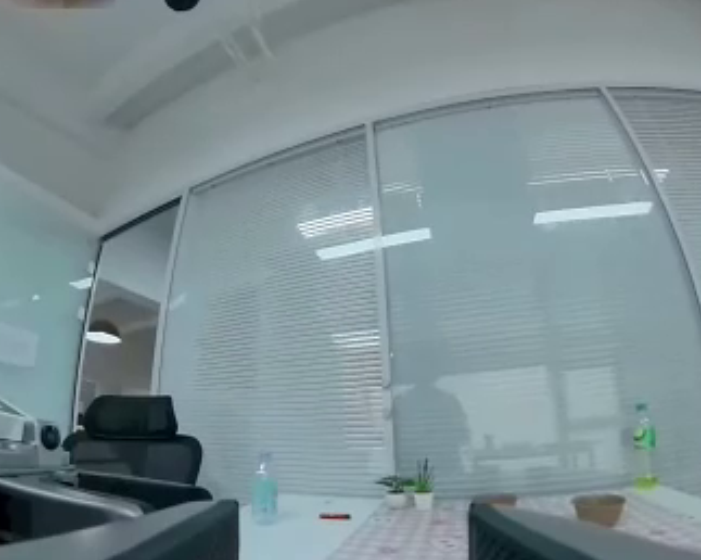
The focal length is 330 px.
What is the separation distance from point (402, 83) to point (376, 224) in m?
0.863

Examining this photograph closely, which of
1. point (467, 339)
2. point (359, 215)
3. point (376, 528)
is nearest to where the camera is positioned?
point (376, 528)

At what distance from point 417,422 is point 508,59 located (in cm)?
174.3

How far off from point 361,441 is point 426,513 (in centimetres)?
33.8

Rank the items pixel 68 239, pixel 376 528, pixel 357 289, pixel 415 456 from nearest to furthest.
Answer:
pixel 376 528, pixel 415 456, pixel 357 289, pixel 68 239

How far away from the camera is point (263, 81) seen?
2052mm

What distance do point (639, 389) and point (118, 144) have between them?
146.75 inches

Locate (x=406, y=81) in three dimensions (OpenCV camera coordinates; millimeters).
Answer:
(281, -1020, 1589)

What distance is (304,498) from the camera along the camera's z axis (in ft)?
2.882

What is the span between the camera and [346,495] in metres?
0.902

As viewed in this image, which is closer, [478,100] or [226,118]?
[478,100]

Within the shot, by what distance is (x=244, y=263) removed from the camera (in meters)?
1.448

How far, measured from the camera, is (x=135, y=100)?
2.398m

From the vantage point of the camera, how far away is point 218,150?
1.881m

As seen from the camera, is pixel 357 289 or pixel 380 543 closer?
pixel 380 543

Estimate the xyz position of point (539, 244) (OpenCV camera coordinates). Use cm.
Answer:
(65.0, -14.3, 105.7)

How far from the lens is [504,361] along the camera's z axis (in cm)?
94.3

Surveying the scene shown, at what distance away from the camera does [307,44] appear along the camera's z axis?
207.8cm

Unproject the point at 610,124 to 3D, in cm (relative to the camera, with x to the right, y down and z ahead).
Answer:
(108.0, -70.5, 114.7)

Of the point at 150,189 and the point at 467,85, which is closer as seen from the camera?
the point at 467,85

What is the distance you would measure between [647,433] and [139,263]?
249.2 centimetres

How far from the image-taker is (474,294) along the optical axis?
3.486 feet

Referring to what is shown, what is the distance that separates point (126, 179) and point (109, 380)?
5.057 feet
